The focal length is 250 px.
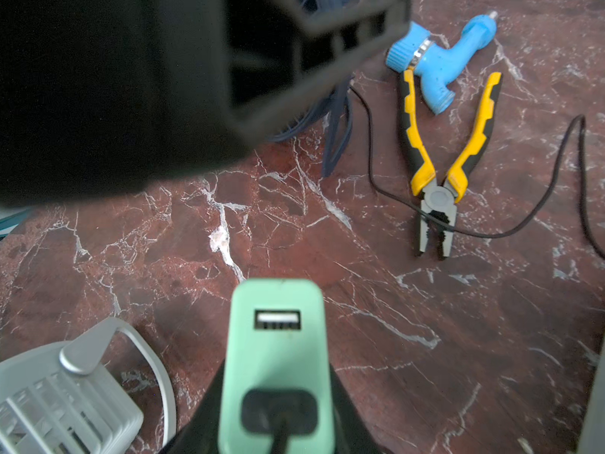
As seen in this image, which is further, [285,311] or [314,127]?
[314,127]

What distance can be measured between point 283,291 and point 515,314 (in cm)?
20.2

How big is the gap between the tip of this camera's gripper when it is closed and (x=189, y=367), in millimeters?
152

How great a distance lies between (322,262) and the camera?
22.3 centimetres

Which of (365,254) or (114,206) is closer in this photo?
(365,254)

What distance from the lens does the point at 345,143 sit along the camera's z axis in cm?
25.7

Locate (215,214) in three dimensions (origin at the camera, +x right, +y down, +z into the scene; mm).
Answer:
(-90, -12, 252)

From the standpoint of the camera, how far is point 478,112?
0.237 meters

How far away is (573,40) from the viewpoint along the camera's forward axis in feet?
0.880

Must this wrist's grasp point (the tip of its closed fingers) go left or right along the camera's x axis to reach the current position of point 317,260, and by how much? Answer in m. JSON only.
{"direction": "right", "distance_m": 0.022}

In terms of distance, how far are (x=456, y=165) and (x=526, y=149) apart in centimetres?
6.7

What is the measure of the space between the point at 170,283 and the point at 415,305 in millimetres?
214

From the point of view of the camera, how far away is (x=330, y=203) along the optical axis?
0.791 ft

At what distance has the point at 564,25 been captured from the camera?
275mm

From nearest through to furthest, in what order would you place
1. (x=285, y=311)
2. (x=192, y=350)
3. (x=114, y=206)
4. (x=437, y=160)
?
(x=285, y=311)
(x=192, y=350)
(x=437, y=160)
(x=114, y=206)

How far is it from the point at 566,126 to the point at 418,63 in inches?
5.12

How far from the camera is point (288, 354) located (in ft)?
0.208

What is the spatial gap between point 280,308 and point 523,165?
0.845ft

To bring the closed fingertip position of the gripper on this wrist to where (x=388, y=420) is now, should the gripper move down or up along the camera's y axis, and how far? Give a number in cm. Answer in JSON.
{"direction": "down", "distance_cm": 7.3}

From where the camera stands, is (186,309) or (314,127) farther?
(314,127)

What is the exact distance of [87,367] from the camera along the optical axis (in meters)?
0.138

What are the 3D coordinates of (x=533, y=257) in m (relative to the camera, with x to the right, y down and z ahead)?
(0.168, 0.021, 0.207)

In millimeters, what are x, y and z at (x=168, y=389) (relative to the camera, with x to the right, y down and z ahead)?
(-109, 123, 197)

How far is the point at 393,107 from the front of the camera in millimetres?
268

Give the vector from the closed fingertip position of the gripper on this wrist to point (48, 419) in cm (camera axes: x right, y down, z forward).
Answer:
(-11.3, 3.8, 1.6)

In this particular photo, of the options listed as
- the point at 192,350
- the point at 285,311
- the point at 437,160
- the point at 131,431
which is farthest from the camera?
the point at 437,160

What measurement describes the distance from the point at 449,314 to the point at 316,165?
160mm
